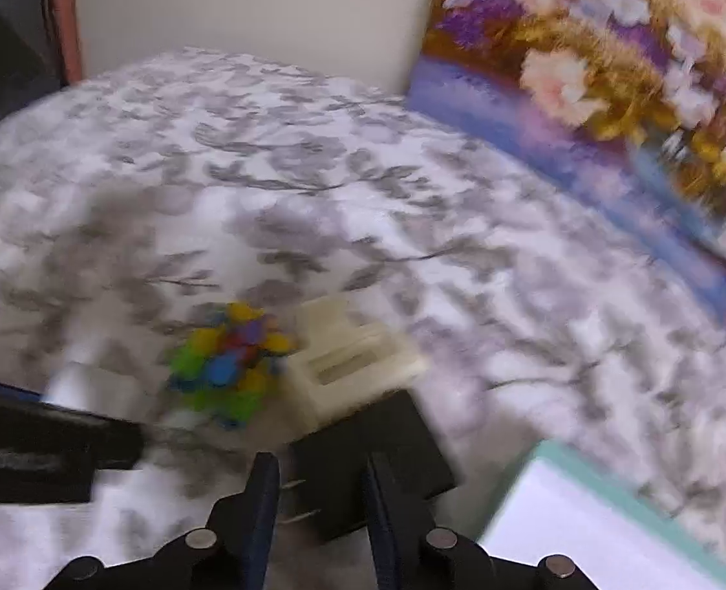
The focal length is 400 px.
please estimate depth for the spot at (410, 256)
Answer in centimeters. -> 23.5
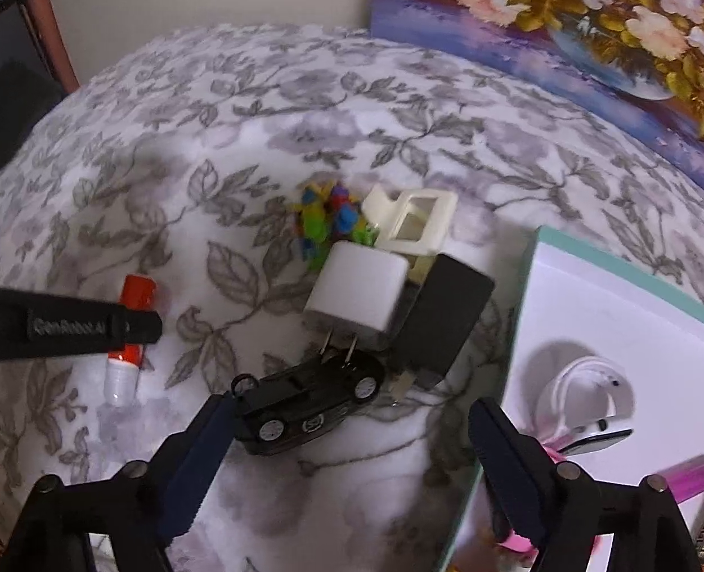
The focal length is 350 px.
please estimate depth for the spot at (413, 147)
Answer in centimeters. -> 24.9
